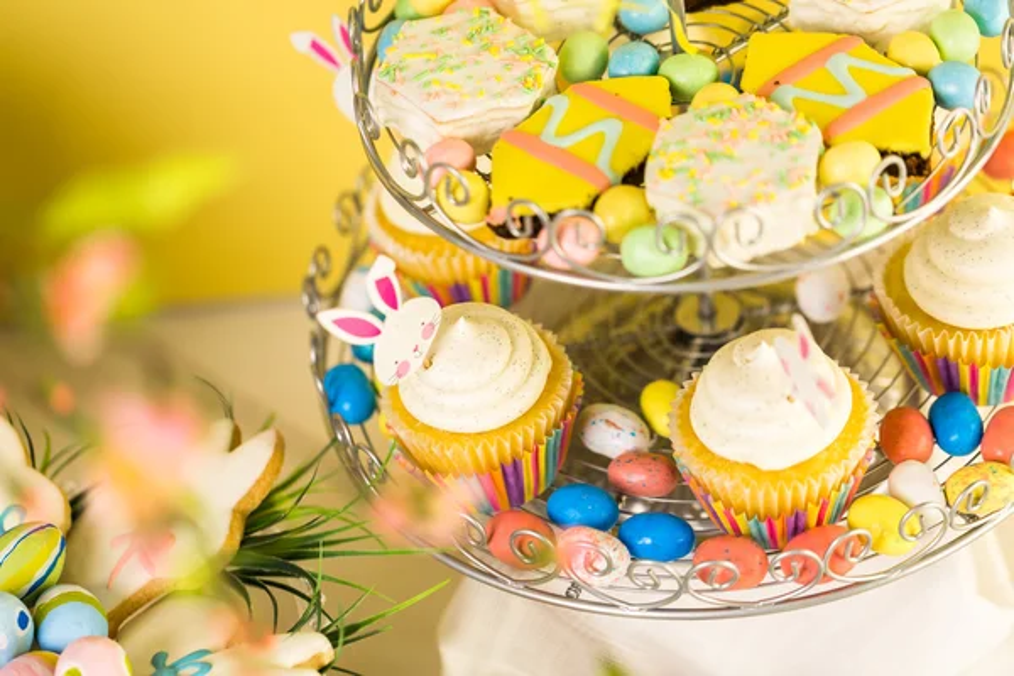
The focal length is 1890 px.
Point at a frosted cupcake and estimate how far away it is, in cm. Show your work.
Location: (773, 436)
Edges: (766, 546), (779, 330)
Size in the image = √((779 - 766)² + (546 - 330)²) = 216 px
Physical size ≈ 7.3 cm
Depth = focal length · physical size / size in the image = 1890 · 7.3 / 216 = 63.9 cm
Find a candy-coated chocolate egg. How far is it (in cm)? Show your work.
Location: (884, 523)
Edges: (855, 499), (913, 546)
Size in the image = √((913 - 855)² + (546 - 499)²) = 75 px
Physical size ≈ 2.5 cm
Depth = focal length · physical size / size in the image = 1890 · 2.5 / 75 = 63.0 cm
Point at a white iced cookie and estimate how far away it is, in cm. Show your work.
Location: (181, 541)
Edges: (90, 590), (283, 445)
Size in the image = √((283 - 90)² + (590 - 445)²) = 241 px
Physical size ≈ 8.5 cm
Depth = focal length · physical size / size in the image = 1890 · 8.5 / 241 = 66.7 cm
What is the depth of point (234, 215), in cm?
86.6
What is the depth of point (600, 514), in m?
0.659
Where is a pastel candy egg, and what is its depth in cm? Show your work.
Location: (612, 430)
Edges: (578, 421), (649, 440)
Size in the image = √((649 - 578)² + (440 - 421)²) = 73 px
Physical size ≈ 2.7 cm
Depth = focal length · physical size / size in the image = 1890 · 2.7 / 73 = 69.9 cm
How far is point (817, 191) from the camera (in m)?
0.588
